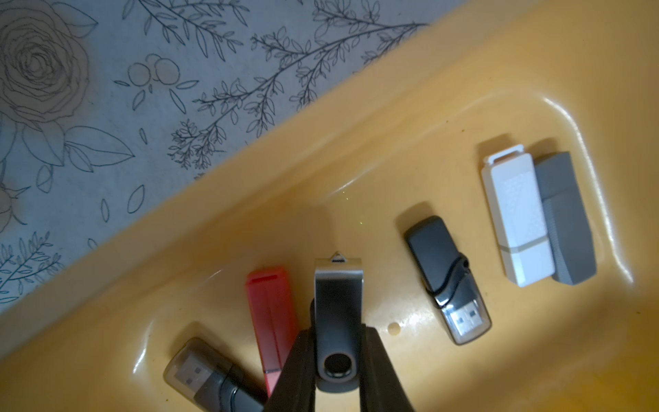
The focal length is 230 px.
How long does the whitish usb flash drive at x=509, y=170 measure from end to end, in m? It comes to about 0.055 meters.
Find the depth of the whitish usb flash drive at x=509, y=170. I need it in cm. It's 9.4 centimeters away.
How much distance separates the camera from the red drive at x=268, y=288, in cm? Close to 9.2 centimeters.
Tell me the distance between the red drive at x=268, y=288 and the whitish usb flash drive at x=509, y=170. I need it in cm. I get 10.6 centimeters.
